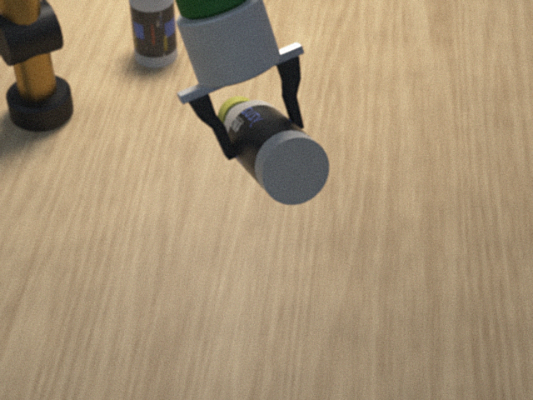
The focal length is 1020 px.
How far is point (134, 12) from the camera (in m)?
1.219
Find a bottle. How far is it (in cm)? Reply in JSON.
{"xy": [275, 150], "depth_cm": 62.7}
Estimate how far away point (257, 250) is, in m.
1.039
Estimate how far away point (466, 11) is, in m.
1.357
